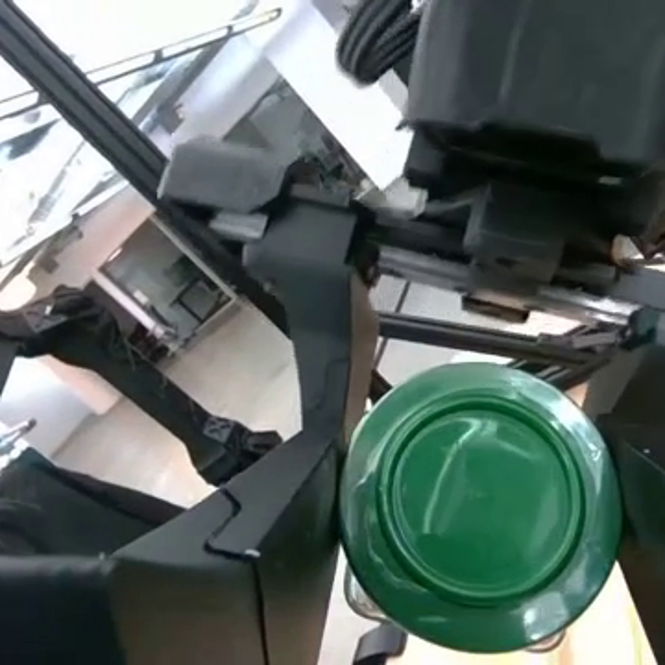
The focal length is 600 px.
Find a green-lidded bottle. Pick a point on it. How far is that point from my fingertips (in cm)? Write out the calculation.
Where the fingertips would meet: at (468, 438), depth ≈ 10.9 cm
Green-lidded bottle: at (479, 501), depth ≈ 9.0 cm
Forward = object depth − fingertip depth = 9.0 − 10.9 = -1.9 cm
Right of the fingertips ≈ 0.0 cm
Down from the fingertips ≈ 0.7 cm
Straight-line distance = √(forward² + right² + down²) = √((-1.9)² + 0.0² + 0.7²) = 2.0 cm
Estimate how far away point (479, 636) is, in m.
0.087
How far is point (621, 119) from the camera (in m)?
0.098
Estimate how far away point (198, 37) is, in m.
4.302
